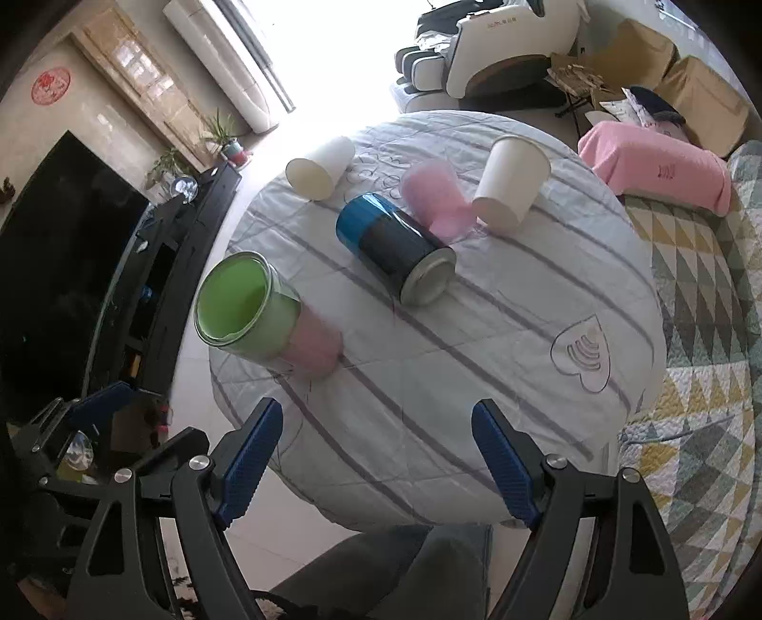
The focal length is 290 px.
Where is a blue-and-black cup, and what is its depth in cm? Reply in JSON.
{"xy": [395, 247], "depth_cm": 23.3}
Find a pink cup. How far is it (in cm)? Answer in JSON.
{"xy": [436, 200], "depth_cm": 25.1}
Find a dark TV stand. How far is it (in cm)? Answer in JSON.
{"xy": [157, 286], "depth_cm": 127.8}
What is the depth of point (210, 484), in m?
0.068
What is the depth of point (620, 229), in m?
0.230
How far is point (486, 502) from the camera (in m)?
0.194
